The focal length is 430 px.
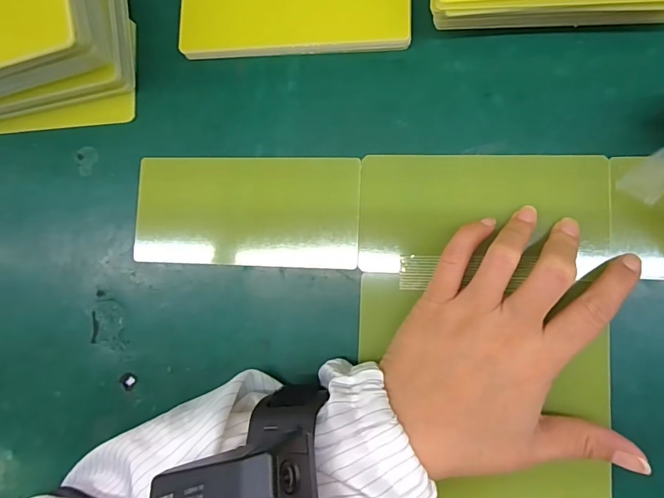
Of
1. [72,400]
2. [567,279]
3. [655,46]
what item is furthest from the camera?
[72,400]

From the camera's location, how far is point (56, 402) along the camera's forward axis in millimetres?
289

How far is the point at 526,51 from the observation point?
23.5 cm

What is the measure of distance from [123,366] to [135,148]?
13.8cm

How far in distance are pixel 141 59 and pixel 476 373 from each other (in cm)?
28.3

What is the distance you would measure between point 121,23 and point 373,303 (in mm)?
238

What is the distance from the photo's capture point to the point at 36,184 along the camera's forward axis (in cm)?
30.7

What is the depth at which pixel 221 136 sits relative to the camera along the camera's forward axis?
0.28m

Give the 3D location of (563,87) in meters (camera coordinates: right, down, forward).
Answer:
(0.133, -0.092, 0.231)

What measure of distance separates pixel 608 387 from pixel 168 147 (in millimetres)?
294

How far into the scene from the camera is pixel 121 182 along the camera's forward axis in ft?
0.94

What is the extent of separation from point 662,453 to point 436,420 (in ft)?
0.42

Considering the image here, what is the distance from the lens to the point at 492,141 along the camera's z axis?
239mm

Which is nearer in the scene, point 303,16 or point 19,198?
point 303,16

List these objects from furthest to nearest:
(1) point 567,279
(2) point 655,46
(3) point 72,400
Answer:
(3) point 72,400 → (2) point 655,46 → (1) point 567,279

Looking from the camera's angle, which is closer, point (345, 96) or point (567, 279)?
point (567, 279)

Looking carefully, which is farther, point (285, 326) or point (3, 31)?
point (3, 31)

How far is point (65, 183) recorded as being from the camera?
29.8cm

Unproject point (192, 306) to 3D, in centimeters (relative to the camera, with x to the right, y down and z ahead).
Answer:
(-8.5, 3.5, 27.5)

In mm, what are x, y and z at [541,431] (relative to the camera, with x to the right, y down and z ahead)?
(104, 90, 210)

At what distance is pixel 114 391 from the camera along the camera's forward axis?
0.28 metres

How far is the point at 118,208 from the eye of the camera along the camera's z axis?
288 mm

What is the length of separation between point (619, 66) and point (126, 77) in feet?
0.97
